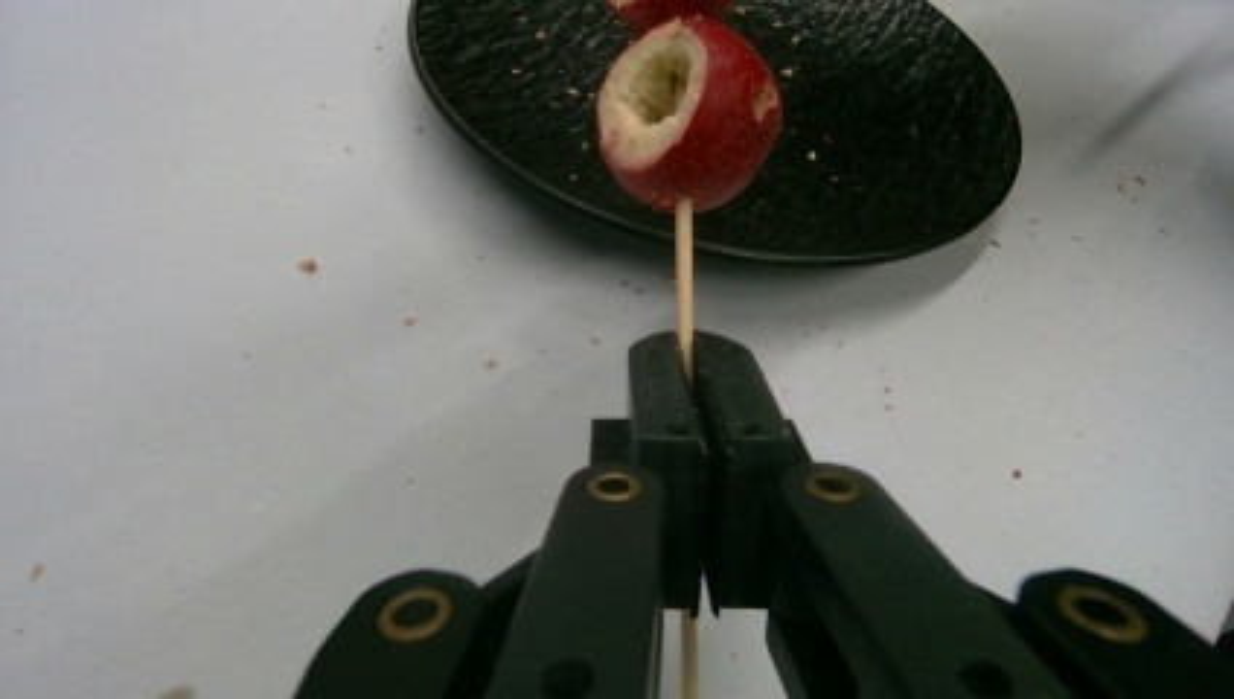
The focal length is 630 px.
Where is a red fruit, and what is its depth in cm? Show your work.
Location: (688, 106)
Edges: (620, 184), (754, 50)
Span in the image = √((754 − 620)² + (184 − 50)²) = 190 px
Real span ≈ 2.8 cm
Depth = focal length × real span / span in the image = 630 × 2.8 / 190 = 9.3 cm
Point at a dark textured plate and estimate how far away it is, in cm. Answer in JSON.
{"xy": [892, 164], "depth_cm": 20.6}
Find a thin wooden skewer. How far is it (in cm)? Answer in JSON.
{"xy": [682, 237], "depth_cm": 10.8}
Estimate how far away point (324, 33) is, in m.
0.23
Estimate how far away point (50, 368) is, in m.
0.14
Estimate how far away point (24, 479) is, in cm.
12.5
